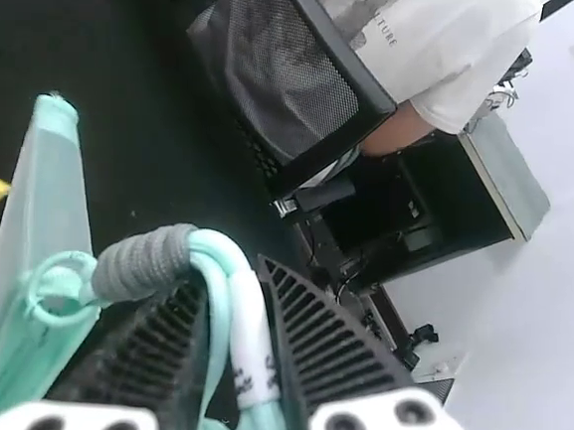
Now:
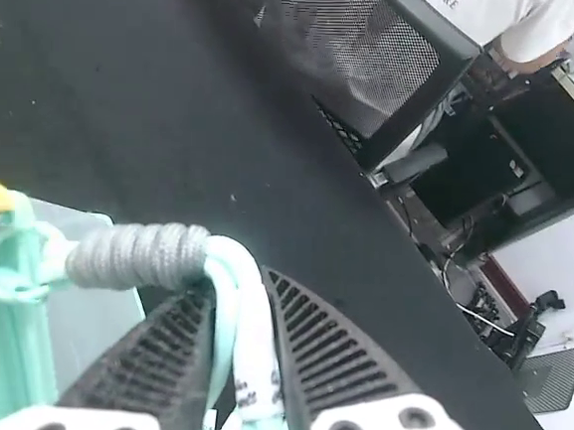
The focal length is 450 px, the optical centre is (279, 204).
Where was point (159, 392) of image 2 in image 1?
on the gripper
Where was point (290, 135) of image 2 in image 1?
[208, 152]
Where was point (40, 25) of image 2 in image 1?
out of view
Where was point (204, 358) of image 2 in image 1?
on the gripper
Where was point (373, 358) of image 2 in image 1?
on the gripper
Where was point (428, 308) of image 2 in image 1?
hidden
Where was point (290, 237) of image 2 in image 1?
hidden
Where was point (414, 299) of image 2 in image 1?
hidden
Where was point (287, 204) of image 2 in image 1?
hidden
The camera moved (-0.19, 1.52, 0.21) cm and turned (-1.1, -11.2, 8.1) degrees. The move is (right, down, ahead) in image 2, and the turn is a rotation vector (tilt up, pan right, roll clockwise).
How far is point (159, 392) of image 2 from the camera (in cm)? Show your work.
Same point in image 1: it moves with the camera, so can't triangulate
Estimated depth ≈ 8.5 cm
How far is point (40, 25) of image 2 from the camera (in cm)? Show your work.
Same point in image 1: out of view, so can't triangulate
Estimated depth ≈ 42.9 cm
